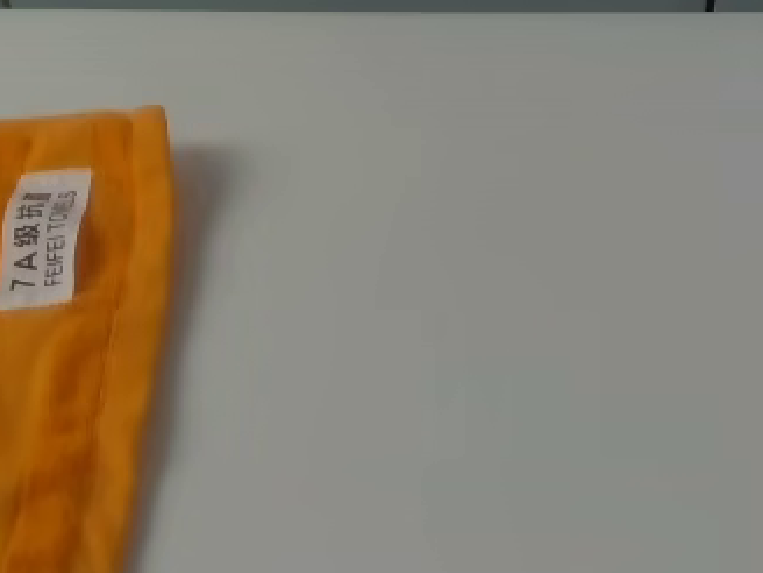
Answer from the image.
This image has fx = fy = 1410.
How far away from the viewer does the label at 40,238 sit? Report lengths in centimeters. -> 51cm from the camera.
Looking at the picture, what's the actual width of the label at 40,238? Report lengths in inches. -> My estimate is 1in.
